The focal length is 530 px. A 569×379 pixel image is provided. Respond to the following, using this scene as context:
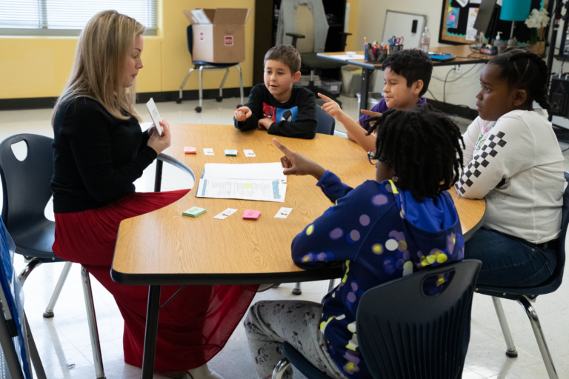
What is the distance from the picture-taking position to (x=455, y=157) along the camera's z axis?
3.86 ft

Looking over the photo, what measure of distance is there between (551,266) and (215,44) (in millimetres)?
4494

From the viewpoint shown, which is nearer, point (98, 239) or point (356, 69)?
point (98, 239)

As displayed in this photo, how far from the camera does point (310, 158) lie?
2076 mm

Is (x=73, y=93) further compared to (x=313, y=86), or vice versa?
(x=313, y=86)

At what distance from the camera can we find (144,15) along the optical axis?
5.89 m

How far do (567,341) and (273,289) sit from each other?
1203mm

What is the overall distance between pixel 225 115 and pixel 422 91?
3.51m

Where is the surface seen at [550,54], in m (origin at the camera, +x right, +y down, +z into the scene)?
(2.41, -1.23, 4.83)

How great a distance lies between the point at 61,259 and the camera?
5.61 feet

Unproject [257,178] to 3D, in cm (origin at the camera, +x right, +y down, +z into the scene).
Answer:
(-9, -4, 179)

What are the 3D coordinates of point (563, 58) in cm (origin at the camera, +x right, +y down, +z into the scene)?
(253, -118, 483)

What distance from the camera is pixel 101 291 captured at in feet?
7.50

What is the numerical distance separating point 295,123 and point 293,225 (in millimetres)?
1026

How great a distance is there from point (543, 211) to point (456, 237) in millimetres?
623

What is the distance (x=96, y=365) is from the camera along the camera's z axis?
173cm

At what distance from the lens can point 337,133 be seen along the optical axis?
5039mm

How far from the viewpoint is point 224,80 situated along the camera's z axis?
6.32m

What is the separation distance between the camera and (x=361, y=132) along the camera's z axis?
85.4 inches

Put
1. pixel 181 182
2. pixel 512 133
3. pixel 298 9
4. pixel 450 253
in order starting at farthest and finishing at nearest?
1. pixel 298 9
2. pixel 181 182
3. pixel 512 133
4. pixel 450 253

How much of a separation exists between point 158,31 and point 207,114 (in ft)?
3.85

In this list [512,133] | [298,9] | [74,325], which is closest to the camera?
[512,133]

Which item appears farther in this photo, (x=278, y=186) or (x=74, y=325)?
(x=74, y=325)
